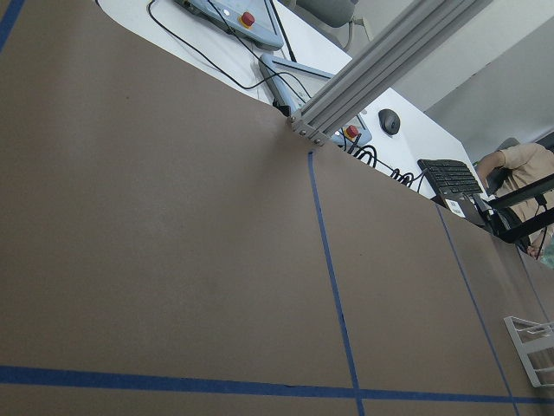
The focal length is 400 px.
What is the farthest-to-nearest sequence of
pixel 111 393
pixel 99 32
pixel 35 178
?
1. pixel 99 32
2. pixel 35 178
3. pixel 111 393

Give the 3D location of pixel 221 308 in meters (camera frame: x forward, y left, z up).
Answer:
(0.370, 0.052, -0.090)

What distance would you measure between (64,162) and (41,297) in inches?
4.75

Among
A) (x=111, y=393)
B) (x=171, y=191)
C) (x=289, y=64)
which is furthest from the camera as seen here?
(x=289, y=64)

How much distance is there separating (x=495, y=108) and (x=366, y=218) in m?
2.258

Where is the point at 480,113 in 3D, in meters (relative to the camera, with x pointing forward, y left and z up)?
(2.469, -1.249, 0.591)

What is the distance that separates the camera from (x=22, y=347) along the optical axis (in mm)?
255

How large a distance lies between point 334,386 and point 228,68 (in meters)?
0.624

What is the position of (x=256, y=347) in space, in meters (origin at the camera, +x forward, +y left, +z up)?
(0.374, 0.019, -0.127)

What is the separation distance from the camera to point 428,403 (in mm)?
502

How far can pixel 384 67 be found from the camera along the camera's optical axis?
531 mm

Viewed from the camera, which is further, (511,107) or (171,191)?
(511,107)

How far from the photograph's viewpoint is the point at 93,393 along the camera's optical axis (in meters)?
0.268

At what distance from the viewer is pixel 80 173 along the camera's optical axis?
13.58 inches

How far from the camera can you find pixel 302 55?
1086 mm

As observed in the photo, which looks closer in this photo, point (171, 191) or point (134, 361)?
point (134, 361)

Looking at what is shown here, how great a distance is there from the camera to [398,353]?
0.515 metres

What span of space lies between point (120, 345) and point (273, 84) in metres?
0.665

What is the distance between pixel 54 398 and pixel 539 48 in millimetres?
2594

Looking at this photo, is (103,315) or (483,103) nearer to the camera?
(103,315)

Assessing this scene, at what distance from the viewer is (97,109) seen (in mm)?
393

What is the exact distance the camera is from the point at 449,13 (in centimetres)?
47.9

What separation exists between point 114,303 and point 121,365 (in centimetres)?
4.6
